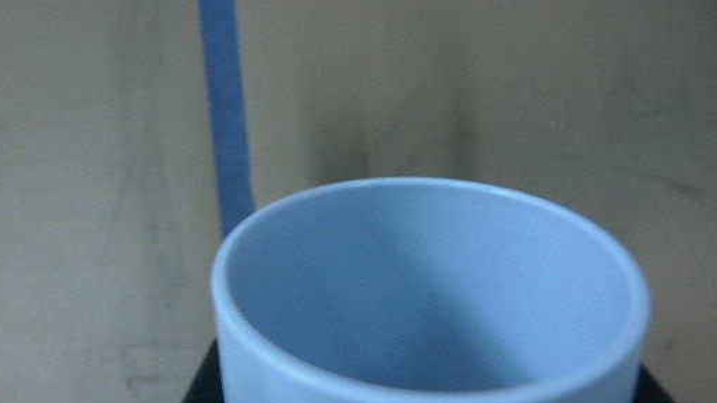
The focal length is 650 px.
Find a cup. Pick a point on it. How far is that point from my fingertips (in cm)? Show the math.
Where the fingertips would meet: at (411, 356), depth ≈ 16.0 cm
Cup: at (405, 315), depth ≈ 15.9 cm
Ahead = object depth - fingertip depth = 15.9 - 16.0 = -0.1 cm
Right of the fingertips ≈ -0.2 cm
Down from the fingertips ≈ -1.0 cm
Straight-line distance = sqrt(ahead^2 + right^2 + down^2) = sqrt((-0.1)^2 + (-0.2)^2 + (-1.0)^2) = 1.0 cm
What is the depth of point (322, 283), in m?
0.153
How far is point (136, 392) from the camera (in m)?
0.190
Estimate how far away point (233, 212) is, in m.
0.185
